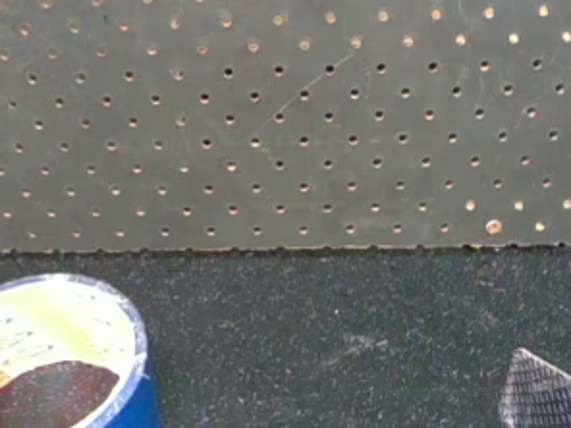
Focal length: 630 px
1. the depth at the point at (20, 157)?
0.333 m
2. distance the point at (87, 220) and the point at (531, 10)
0.255 m
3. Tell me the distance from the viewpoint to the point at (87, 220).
0.351 m
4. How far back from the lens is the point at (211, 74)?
0.318 m
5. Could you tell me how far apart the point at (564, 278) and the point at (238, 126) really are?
0.188 m
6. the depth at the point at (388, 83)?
0.324 m
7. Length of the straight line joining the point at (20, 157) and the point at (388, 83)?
0.201 m
